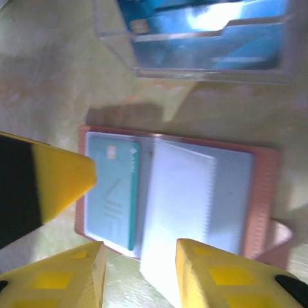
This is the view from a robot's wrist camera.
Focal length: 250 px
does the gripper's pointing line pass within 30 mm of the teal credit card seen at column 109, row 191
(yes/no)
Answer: No.
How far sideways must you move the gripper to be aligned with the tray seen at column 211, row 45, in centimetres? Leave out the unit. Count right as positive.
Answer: 3.9
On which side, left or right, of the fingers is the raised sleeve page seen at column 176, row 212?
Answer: right
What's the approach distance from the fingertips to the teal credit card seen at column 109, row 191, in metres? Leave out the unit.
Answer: 0.103
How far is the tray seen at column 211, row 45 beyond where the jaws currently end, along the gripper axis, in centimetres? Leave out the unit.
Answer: 7.8
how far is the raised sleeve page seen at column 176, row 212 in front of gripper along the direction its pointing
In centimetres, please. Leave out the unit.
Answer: 5.0
